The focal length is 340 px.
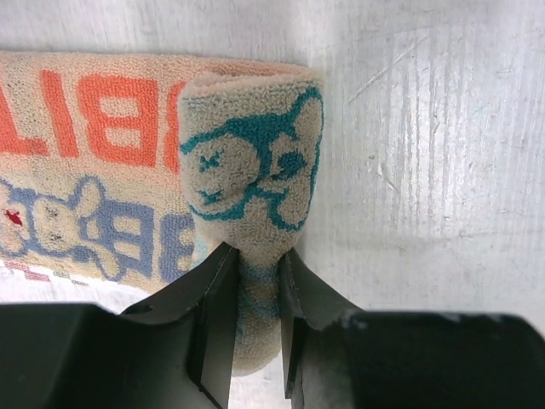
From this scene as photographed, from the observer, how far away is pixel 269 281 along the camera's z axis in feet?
0.423

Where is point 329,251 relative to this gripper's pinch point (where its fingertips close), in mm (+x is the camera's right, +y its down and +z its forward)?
(35, 5, 19)

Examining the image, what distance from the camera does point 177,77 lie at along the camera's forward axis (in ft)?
0.454

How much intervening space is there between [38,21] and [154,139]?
76mm

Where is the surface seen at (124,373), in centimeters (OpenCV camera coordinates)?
(-2.1, 2.3, 4.7)

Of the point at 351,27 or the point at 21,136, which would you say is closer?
the point at 351,27

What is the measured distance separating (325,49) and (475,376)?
133 millimetres

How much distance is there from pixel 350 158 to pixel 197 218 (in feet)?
0.238

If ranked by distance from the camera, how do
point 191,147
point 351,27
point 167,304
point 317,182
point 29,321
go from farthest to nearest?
1. point 317,182
2. point 351,27
3. point 191,147
4. point 167,304
5. point 29,321

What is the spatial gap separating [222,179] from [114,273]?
4.27 inches

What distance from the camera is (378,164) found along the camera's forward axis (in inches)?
5.88

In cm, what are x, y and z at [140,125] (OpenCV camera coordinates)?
(-5.8, -3.6, 14.7)

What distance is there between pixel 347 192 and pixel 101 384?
13.2 centimetres

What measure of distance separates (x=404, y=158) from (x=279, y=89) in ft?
0.231

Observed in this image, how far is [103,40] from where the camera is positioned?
14.8cm

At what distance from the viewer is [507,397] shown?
28 mm

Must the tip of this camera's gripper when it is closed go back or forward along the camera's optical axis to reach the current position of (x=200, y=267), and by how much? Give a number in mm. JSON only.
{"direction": "back", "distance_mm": 43}

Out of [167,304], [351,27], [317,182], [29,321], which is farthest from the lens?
[317,182]

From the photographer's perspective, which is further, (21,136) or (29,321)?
(21,136)

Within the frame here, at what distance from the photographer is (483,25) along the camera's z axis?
0.410 ft

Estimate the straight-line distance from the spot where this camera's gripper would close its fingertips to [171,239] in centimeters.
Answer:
4.6

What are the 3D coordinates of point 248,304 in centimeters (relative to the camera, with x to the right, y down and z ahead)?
(-0.9, 3.8, 13.2)

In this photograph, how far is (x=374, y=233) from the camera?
0.528 feet

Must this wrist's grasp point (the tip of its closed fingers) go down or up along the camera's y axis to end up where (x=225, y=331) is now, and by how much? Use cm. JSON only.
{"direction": "down", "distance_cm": 2.4}

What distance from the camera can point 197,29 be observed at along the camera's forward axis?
0.461 feet

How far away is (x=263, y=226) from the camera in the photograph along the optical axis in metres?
0.121

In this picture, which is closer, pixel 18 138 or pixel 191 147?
pixel 191 147
